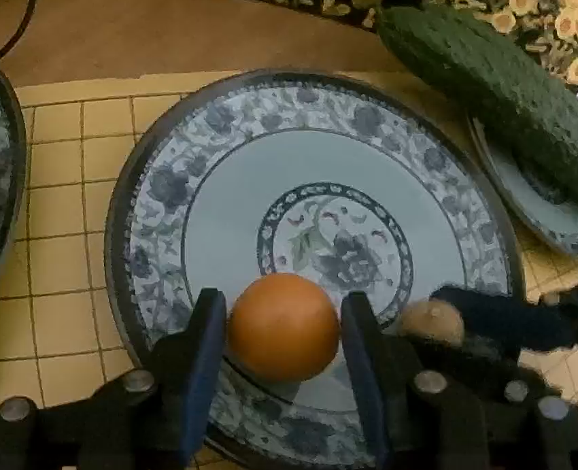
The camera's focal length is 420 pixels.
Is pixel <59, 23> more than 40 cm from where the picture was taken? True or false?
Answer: False.
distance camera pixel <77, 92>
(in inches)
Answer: 6.6 in.
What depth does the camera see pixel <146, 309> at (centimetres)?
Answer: 12.7 cm from the camera.
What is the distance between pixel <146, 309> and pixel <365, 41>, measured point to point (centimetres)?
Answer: It's about 22.2 cm.
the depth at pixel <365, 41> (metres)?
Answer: 0.254 m.
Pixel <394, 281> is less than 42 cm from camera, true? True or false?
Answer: True.
